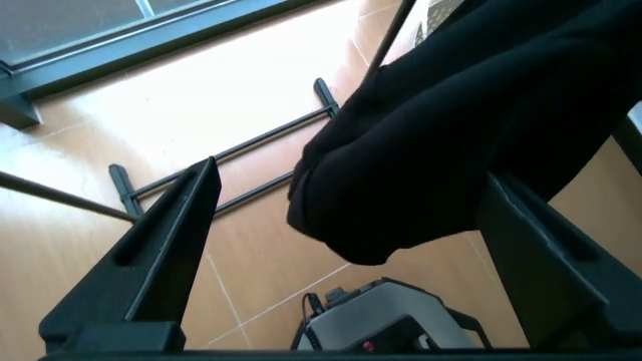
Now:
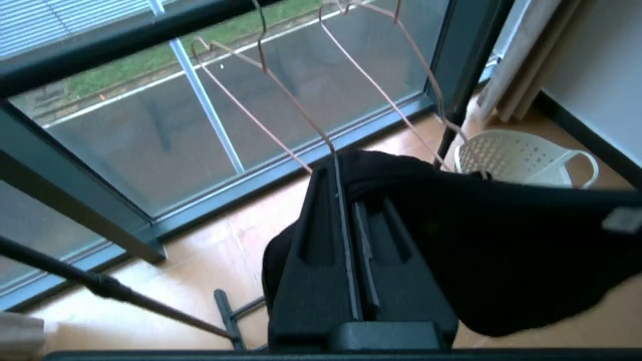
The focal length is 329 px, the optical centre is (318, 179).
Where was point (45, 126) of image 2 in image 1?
out of view
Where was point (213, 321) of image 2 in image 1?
[108, 201]
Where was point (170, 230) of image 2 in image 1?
[39, 85]
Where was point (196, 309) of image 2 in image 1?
[85, 187]
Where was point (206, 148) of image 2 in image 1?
out of view
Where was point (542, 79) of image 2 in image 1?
out of view
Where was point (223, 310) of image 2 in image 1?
[121, 188]
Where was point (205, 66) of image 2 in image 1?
out of view
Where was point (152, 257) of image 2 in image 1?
[19, 121]
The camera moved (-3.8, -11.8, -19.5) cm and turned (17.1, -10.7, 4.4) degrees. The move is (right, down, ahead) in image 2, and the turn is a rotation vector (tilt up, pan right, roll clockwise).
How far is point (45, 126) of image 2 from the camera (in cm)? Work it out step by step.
Match in image 1: out of view, so can't triangulate
Depth by eye ≈ 90.9 cm
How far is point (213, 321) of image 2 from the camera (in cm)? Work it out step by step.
Match in image 1: (108, 201)
Lens distortion: small
Without the rotation = (108, 201) rotated by (-17.1, 10.7, -4.4) degrees = (181, 312)
Disparity in x = 181 - 213 = -32 px
Pixels from centre = 181 - 318 = -137 px
Depth = (focal length × move right - pixels from centre × move ahead) / disparity = (329 × (-3.8) - (-137) × (-19.5)) / (-32) = (-1250.2 - 2671.5) / (-32) = -3921.7 / (-32) = 122.6 cm
